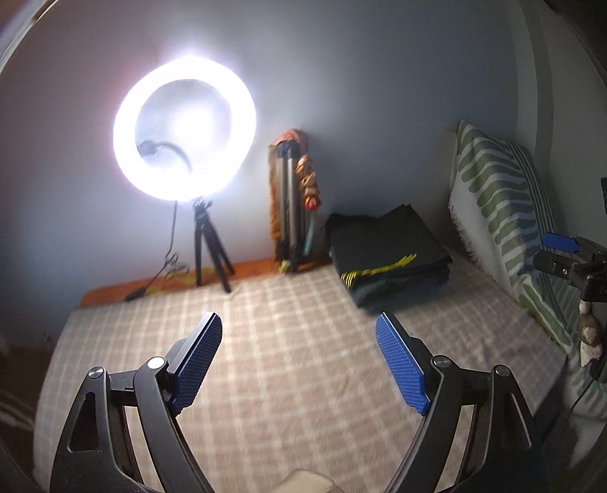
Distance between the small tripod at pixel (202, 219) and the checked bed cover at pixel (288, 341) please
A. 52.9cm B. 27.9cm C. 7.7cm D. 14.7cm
B. 27.9cm
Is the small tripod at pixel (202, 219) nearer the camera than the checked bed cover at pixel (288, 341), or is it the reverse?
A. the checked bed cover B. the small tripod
A. the checked bed cover
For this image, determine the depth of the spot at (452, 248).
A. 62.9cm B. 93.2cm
A. 62.9cm
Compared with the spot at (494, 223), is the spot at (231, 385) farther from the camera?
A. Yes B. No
B. No
